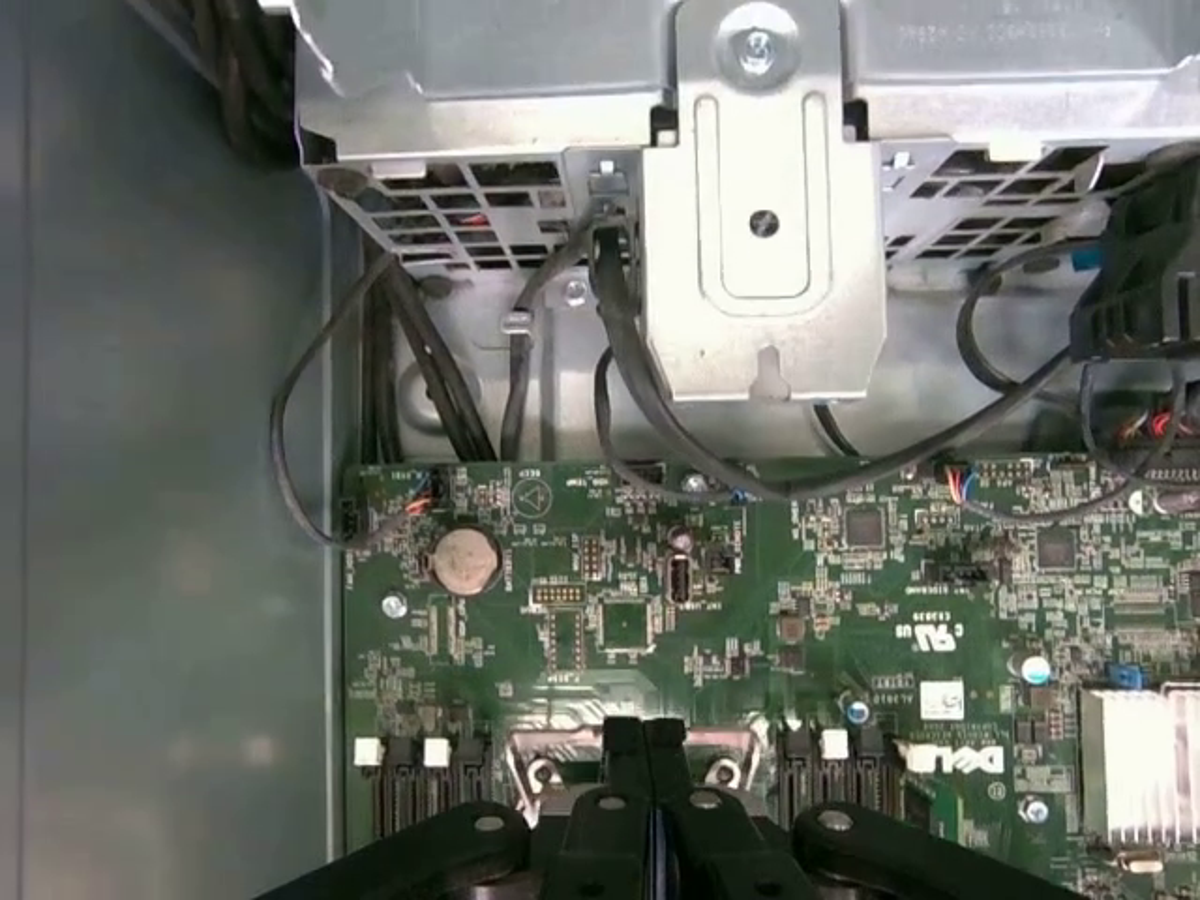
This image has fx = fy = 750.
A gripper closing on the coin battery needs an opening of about 0.9 in.
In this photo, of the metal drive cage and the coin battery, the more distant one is the coin battery.
